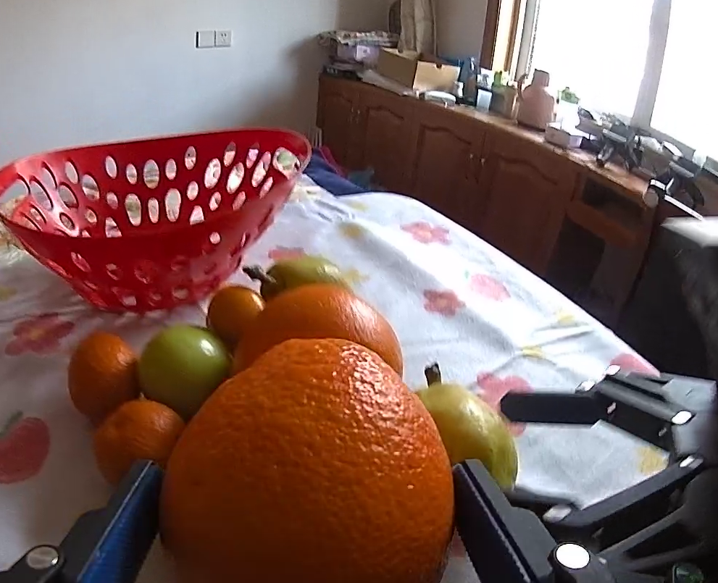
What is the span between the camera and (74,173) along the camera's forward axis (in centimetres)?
33.2

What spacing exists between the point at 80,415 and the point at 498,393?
0.837ft

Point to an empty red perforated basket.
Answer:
(148, 221)

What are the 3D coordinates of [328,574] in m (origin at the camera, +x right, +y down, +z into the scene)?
(-0.005, 0.052, 0.071)

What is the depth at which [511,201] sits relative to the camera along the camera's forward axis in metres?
1.432

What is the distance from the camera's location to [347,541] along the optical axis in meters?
0.073

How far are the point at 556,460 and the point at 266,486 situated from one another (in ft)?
0.700

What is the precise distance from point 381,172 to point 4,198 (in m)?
1.828

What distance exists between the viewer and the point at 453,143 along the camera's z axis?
5.188 feet

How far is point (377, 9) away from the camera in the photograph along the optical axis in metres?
2.117

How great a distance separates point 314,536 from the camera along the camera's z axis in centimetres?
7.3

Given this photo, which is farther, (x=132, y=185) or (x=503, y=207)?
(x=503, y=207)

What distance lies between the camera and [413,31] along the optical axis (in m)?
1.879

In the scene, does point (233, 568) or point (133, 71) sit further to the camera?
point (133, 71)

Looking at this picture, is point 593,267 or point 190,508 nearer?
point 190,508

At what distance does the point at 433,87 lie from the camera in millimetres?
1713

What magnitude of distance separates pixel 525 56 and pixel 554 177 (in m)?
0.898

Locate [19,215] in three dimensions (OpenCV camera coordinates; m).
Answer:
(-0.247, -0.066, 0.257)
